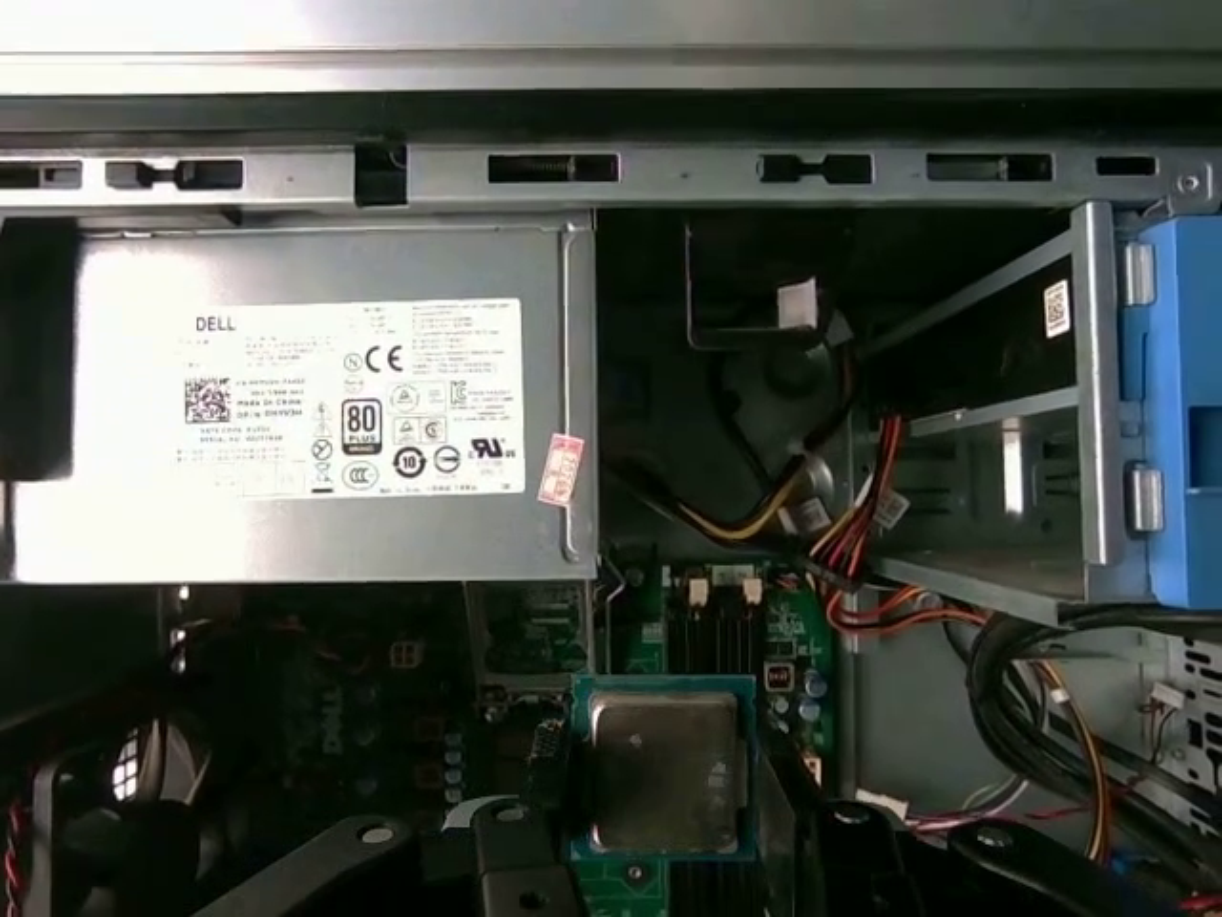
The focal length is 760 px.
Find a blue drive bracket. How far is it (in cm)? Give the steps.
Location: (1169, 423)
Opposite edges: (1172, 220), (1172, 602)
Size in pixels = 602 − 220 = 382 px
Physical size ≈ 8.0 cm
Distance from the camera = focal length × physical size / size in pixels = 760 × 8.0 / 382 = 15.9 cm
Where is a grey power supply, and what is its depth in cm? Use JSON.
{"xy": [308, 430], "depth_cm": 16.4}
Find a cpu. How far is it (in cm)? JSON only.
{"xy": [663, 770], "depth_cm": 15.2}
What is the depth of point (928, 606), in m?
0.278
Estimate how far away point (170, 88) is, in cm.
15.2
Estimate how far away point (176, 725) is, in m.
0.233
